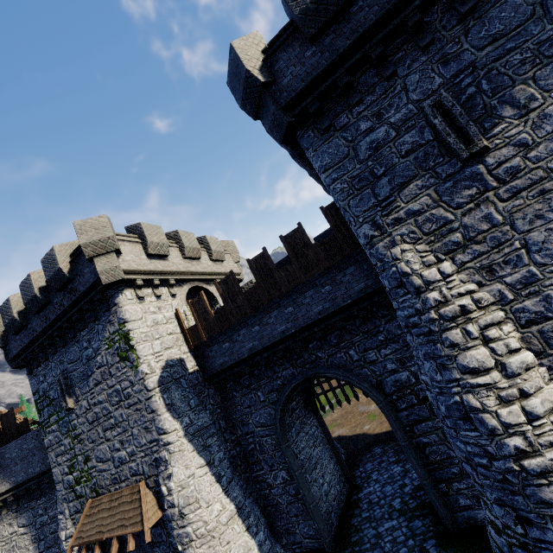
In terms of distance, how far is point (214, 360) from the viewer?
13.5m

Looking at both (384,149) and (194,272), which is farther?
(194,272)

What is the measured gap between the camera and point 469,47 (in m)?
6.69

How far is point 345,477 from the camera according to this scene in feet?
49.0

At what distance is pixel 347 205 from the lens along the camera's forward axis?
8008 mm

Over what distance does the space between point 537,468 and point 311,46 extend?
11.6 m

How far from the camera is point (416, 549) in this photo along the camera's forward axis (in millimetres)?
9562

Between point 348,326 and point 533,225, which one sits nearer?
point 533,225

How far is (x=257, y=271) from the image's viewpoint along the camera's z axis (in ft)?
40.0

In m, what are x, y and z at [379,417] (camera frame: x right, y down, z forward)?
(8.01, 10.96, 21.45)

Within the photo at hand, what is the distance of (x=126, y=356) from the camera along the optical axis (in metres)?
12.2

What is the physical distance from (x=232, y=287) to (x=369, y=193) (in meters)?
7.42

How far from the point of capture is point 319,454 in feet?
46.3

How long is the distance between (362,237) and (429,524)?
11.1 metres

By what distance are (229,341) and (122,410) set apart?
5.51 metres

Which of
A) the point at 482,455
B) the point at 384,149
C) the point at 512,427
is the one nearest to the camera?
the point at 512,427

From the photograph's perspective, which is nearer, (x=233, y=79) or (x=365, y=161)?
(x=365, y=161)

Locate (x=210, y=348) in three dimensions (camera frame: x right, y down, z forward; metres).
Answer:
(-3.26, 3.56, 13.66)

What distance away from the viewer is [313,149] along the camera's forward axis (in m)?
8.47

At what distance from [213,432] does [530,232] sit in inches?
519

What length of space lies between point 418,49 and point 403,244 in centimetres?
504

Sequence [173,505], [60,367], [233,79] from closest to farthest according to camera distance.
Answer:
[233,79] < [173,505] < [60,367]

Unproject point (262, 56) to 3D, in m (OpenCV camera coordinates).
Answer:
(-0.45, -6.87, 8.64)
